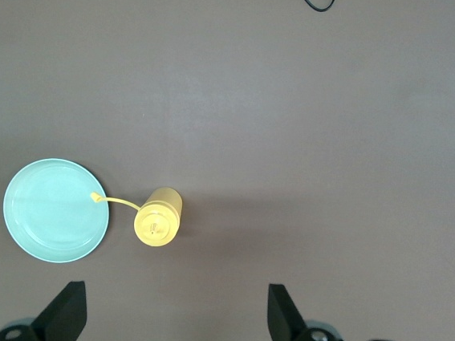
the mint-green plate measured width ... 19.7 cm.
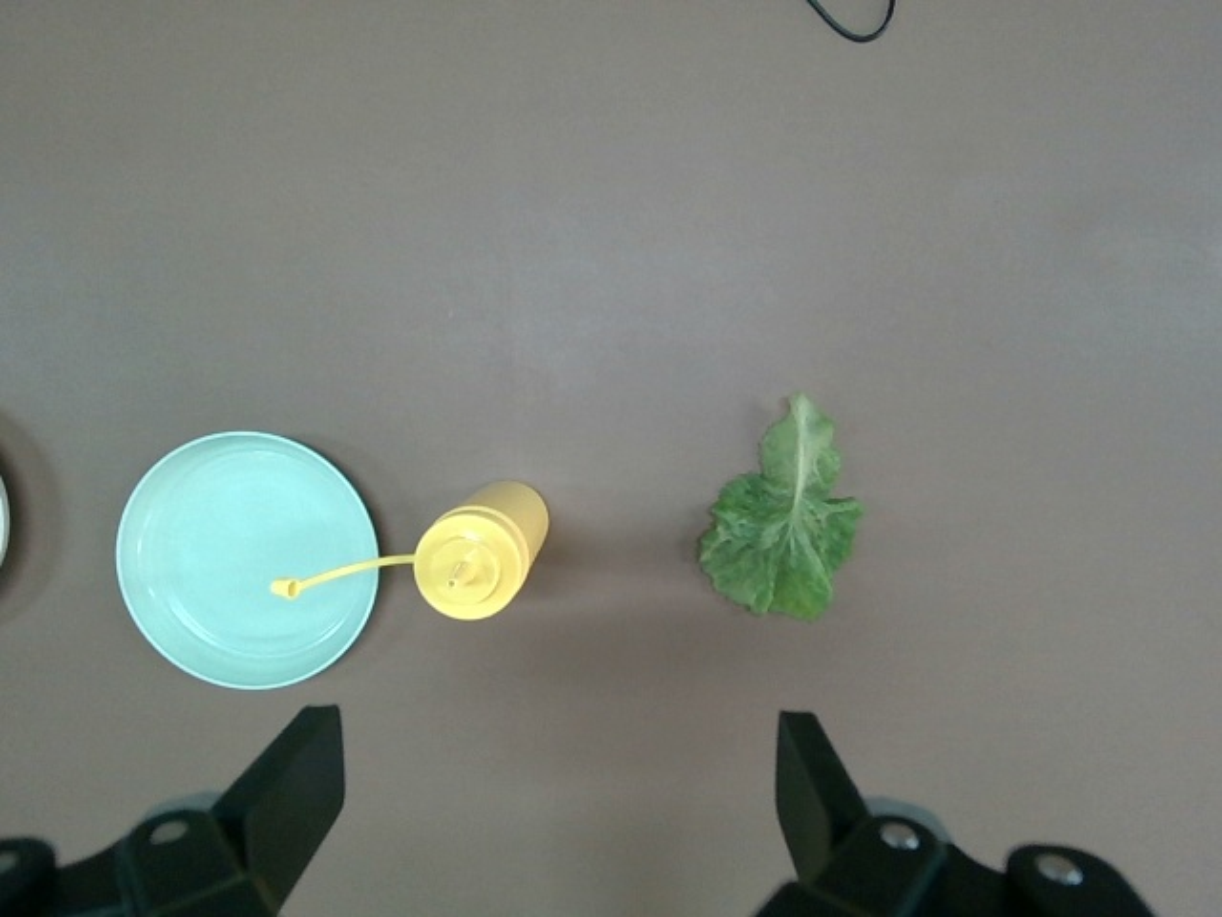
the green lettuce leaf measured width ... 10.6 cm.
